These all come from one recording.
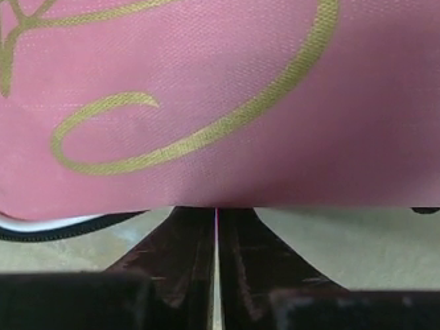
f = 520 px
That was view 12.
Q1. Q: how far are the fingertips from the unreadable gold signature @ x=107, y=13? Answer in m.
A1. 0.067 meters

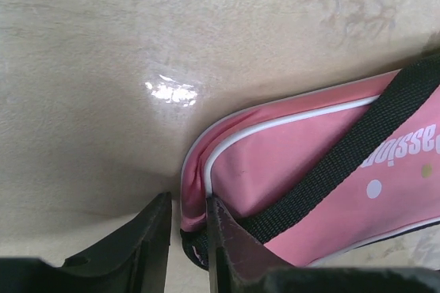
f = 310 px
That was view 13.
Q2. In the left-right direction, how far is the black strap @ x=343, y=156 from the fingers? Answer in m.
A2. right by 0.073 meters

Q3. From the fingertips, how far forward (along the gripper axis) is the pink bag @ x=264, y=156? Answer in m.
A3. 0.008 meters

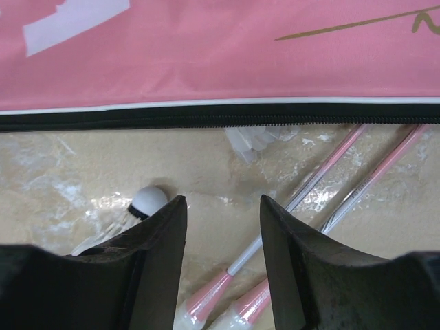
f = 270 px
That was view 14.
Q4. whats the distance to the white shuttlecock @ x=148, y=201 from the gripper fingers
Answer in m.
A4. 0.073 meters

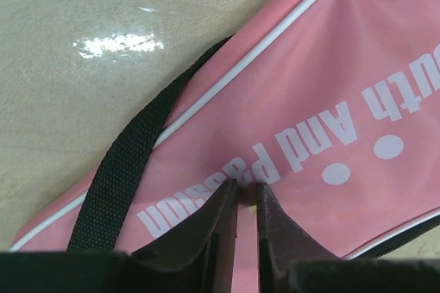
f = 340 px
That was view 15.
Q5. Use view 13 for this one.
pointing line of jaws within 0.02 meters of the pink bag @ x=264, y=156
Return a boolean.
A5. false

